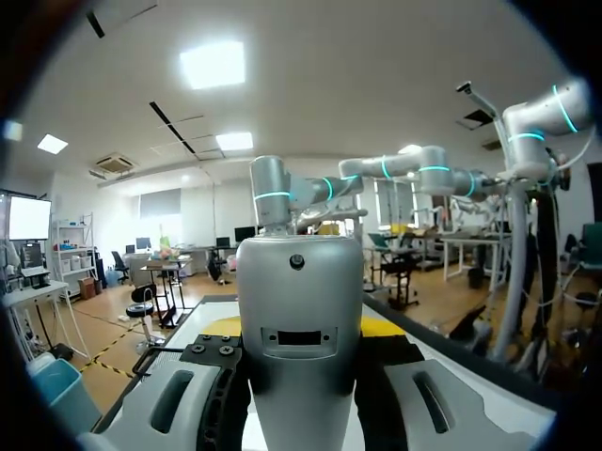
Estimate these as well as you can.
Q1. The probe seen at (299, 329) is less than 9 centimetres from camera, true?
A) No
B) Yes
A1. B)

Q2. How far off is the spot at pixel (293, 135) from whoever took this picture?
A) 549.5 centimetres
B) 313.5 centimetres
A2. B)

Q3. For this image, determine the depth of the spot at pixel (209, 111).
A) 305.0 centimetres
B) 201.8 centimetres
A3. B)

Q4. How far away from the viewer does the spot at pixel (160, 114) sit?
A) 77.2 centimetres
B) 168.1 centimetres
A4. B)

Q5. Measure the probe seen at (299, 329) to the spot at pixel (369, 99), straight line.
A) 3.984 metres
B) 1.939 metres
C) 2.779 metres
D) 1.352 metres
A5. C)

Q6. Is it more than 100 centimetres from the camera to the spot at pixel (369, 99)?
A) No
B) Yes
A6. B)

